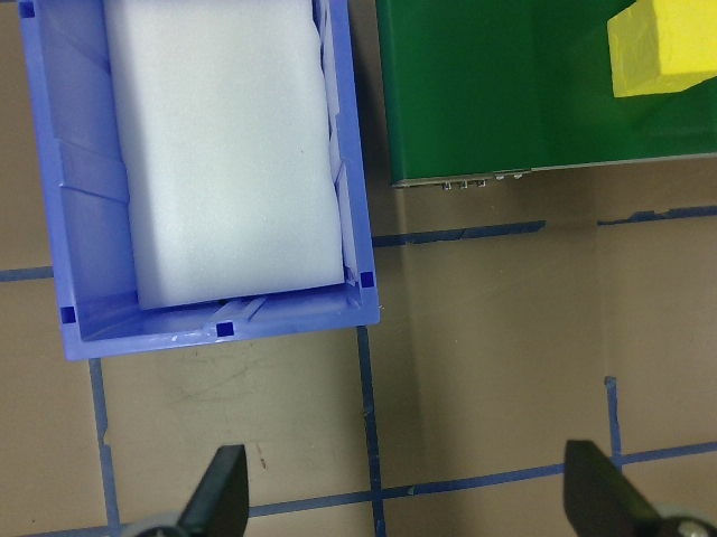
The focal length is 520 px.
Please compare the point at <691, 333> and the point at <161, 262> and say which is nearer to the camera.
Between the point at <691, 333> and the point at <161, 262>, the lens is nearest to the point at <161, 262>.
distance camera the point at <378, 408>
The estimated depth of the point at <378, 408> from the camera is 48.9 centimeters.
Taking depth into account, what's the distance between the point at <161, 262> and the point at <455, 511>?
The direct distance between the point at <161, 262> and the point at <455, 511> works out to 35.8 centimeters.
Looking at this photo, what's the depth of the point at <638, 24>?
The camera sees the point at <638, 24> at a depth of 38.1 centimeters.
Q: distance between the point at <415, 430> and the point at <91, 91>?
distance from the point at <415, 430> to the point at <91, 91> is roughly 39.5 centimeters
